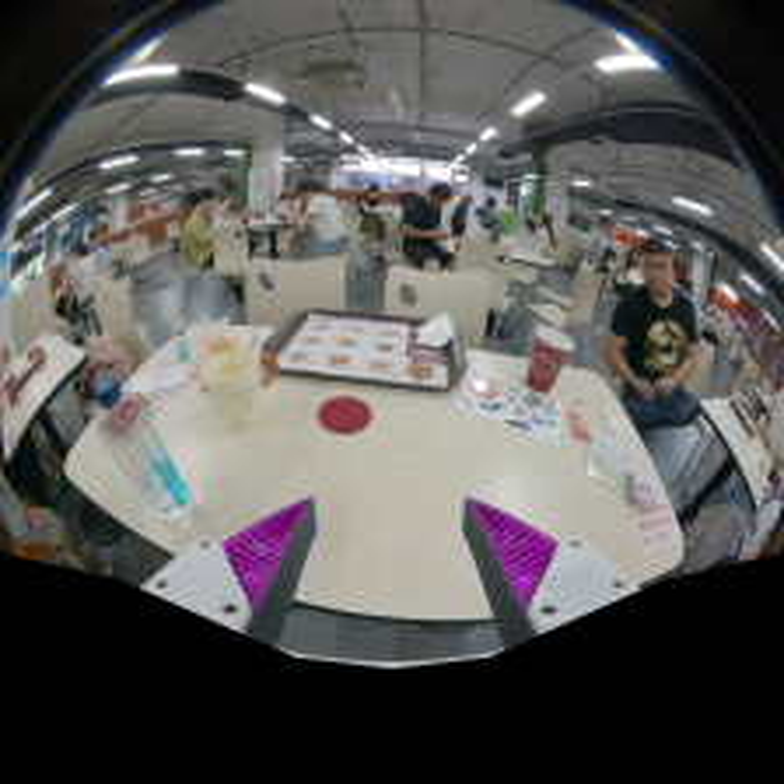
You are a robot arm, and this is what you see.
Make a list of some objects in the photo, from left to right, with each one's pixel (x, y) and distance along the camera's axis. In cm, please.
- beige chair: [229, 243]; 190.9 cm
- yellow cup: [236, 383]; 39.2 cm
- beige chair: [274, 288]; 91.0 cm
- red round coaster: [337, 414]; 50.2 cm
- sticker sheet: [369, 348]; 66.7 cm
- white crumpled napkin: [439, 330]; 71.6 cm
- brown serving tray: [453, 355]; 64.1 cm
- beige chair: [463, 299]; 91.1 cm
- beige chair: [491, 260]; 168.0 cm
- sticker sheet: [509, 404]; 56.6 cm
- red paper cup: [551, 351]; 54.2 cm
- beige chair: [568, 250]; 517.6 cm
- beige chair: [579, 316]; 178.5 cm

